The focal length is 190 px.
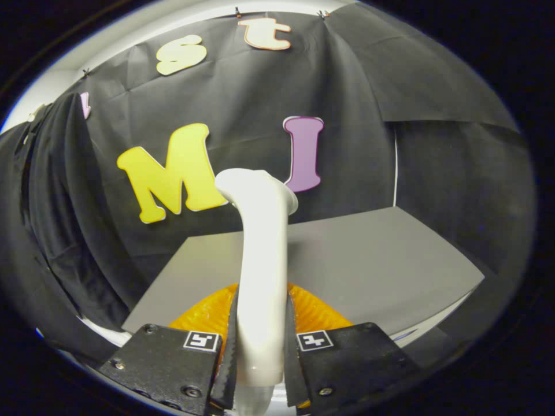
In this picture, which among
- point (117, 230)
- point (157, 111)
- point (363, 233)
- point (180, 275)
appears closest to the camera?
point (180, 275)

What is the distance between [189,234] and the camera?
1.958ft

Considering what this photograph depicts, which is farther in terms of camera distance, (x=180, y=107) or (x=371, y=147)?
(x=371, y=147)

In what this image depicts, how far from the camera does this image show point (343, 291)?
196mm

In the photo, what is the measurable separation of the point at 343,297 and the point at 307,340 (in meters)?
0.152

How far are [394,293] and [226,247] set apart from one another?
30.9 cm

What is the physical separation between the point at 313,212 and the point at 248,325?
61.4 centimetres

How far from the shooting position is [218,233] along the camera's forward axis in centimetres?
61.7

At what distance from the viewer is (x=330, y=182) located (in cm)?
64.4

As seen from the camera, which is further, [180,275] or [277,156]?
[277,156]

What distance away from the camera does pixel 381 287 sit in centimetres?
18.4

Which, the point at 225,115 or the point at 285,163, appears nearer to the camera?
the point at 225,115

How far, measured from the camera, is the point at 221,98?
0.460 m

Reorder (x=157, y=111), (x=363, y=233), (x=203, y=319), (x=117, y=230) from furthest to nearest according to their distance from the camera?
(x=117, y=230) > (x=157, y=111) > (x=363, y=233) > (x=203, y=319)

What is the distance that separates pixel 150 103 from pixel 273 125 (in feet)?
1.438

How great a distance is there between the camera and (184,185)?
0.535 metres

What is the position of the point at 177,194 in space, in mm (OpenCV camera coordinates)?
(-319, -52, 538)

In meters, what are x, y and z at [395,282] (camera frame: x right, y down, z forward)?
(0.153, 0.108, 0.183)

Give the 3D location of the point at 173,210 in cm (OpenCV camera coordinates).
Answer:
(-34.5, 0.9, 55.4)

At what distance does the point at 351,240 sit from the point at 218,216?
43.8cm

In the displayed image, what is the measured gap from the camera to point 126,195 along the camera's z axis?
1.631 ft

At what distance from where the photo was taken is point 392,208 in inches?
15.46

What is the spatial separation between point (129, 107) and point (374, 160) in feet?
2.943
